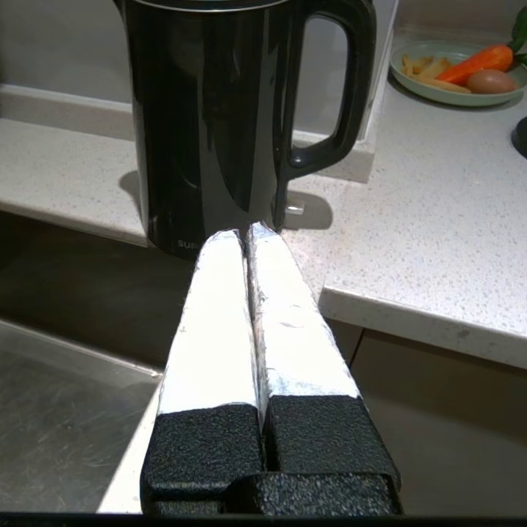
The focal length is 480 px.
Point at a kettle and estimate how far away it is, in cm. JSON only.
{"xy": [206, 125], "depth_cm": 36.0}
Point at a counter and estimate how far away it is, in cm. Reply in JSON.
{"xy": [462, 219], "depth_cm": 49.6}
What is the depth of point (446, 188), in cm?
53.3
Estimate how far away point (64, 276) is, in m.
0.57
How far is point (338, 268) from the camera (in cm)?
44.7
